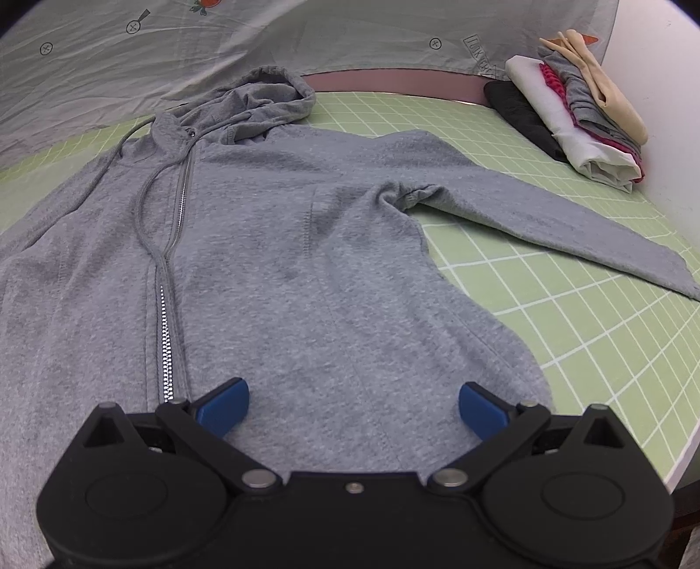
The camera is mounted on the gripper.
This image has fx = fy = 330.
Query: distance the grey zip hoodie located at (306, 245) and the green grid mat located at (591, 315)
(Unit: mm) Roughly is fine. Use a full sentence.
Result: The grey zip hoodie located at (306, 245) and the green grid mat located at (591, 315) are 230 millimeters apart.
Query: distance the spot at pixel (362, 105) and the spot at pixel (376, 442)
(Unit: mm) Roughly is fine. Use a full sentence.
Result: The spot at pixel (362, 105) and the spot at pixel (376, 442) are 493 millimeters apart.
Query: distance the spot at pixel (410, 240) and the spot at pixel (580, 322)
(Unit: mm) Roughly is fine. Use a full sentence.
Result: The spot at pixel (410, 240) and the spot at pixel (580, 322) are 149 millimeters apart.
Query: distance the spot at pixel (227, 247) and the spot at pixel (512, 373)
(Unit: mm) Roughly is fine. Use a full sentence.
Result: The spot at pixel (227, 247) and the spot at pixel (512, 373) are 182 millimeters apart.
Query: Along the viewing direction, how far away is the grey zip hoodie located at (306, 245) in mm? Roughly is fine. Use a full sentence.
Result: The image puts the grey zip hoodie located at (306, 245) at a depth of 210 millimeters.
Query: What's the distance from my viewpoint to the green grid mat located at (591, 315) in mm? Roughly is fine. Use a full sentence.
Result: By my estimate, the green grid mat located at (591, 315) is 216 millimeters from the camera.
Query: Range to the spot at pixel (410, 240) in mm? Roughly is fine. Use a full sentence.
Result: From the lens, the spot at pixel (410, 240) is about 225 millimeters away.
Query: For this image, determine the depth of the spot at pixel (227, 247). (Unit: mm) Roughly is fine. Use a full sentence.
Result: From where the picture was taken, the spot at pixel (227, 247) is about 199 millimeters away.
